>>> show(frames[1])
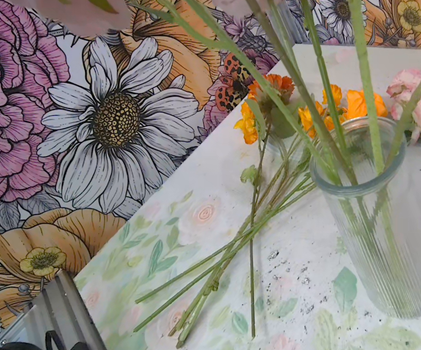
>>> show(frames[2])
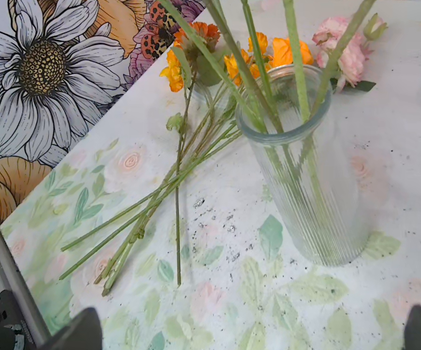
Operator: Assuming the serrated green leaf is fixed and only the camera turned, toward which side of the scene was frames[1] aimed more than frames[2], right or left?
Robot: left
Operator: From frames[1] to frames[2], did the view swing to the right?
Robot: yes
